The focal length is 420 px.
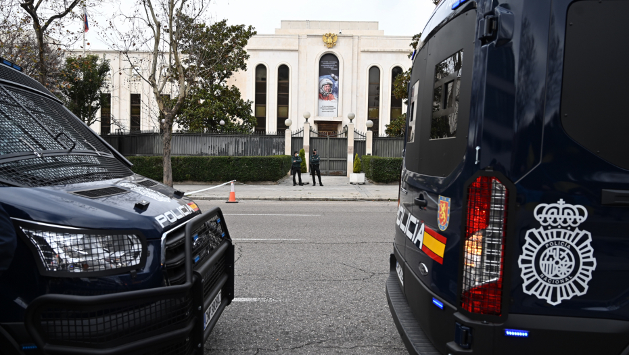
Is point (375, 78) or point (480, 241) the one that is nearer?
point (480, 241)

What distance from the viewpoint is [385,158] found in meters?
20.7

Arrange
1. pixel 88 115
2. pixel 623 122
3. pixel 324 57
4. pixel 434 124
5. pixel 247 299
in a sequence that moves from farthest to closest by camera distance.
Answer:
pixel 324 57
pixel 88 115
pixel 247 299
pixel 434 124
pixel 623 122

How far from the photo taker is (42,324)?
1968 millimetres

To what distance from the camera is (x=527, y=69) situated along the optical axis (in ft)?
6.77

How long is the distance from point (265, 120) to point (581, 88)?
1821 inches

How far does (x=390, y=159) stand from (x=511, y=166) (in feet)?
61.4

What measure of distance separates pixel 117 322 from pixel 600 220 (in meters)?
2.41

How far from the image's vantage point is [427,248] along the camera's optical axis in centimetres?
266

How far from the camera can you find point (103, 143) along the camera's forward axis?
3875mm

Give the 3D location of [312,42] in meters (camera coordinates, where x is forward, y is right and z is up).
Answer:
(45.31, -0.18, 14.61)

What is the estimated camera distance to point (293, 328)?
381 cm

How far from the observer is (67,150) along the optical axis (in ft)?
10.00

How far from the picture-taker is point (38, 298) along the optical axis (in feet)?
6.31

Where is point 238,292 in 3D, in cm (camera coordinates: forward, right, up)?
(475, -86, -130)

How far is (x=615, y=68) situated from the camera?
2.04 m

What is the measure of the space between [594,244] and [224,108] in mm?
31957

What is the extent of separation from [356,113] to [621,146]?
1742 inches

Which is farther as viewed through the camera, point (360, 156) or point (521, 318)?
point (360, 156)

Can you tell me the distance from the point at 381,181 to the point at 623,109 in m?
18.8

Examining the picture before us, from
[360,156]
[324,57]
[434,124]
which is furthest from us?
[324,57]

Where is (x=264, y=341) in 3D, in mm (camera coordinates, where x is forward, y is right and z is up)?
(3566, -422, -1391)

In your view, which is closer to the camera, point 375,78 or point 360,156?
point 360,156
